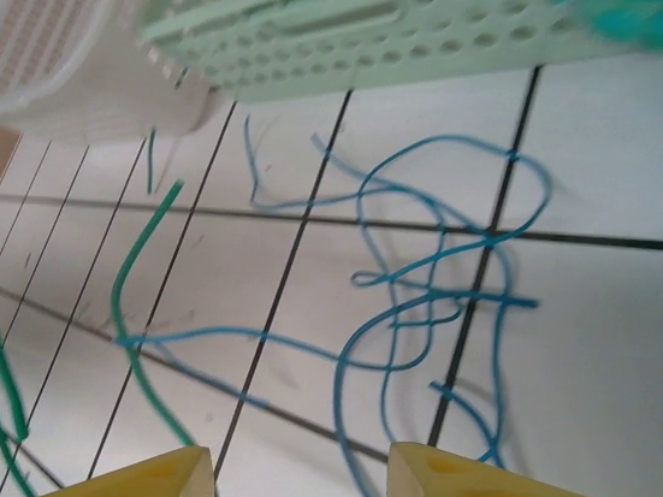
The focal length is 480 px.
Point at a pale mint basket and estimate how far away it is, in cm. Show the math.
Position in the image: (261, 48)
Opposite edges: (164, 50), (622, 50)
Size in pixels = 622 - 164 = 458 px
Actual size: about 22.8 cm
Distance from the camera = focal length * actual size / size in pixels = 480 * 22.8 / 458 = 23.9 cm
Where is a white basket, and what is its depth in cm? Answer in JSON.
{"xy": [61, 71], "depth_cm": 25.5}
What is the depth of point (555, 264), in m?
0.175
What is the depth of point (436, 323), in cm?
19.5
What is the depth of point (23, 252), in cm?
46.9
